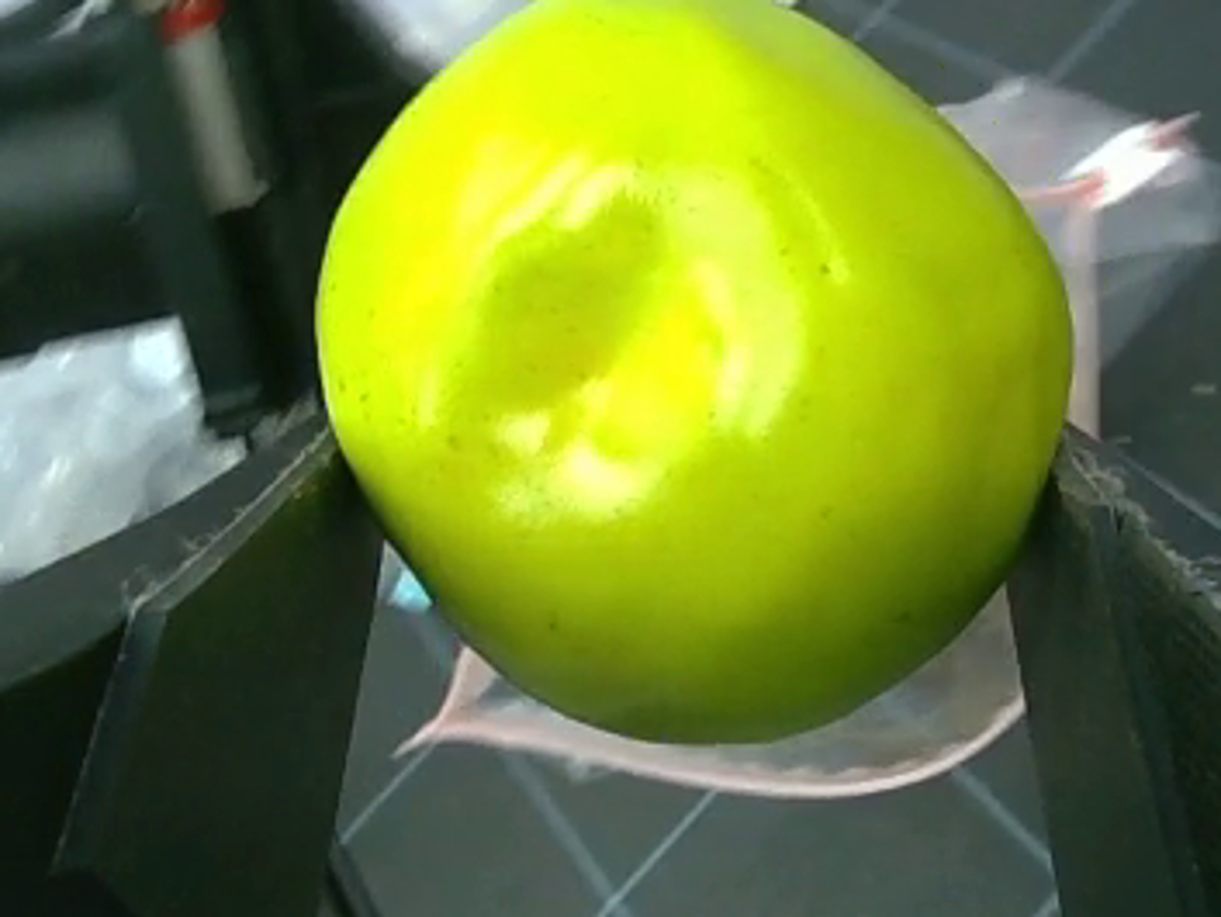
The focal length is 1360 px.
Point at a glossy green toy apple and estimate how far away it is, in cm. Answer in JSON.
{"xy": [696, 333], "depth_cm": 11.0}
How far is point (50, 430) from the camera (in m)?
0.656
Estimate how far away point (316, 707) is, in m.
0.112
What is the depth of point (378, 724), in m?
0.525
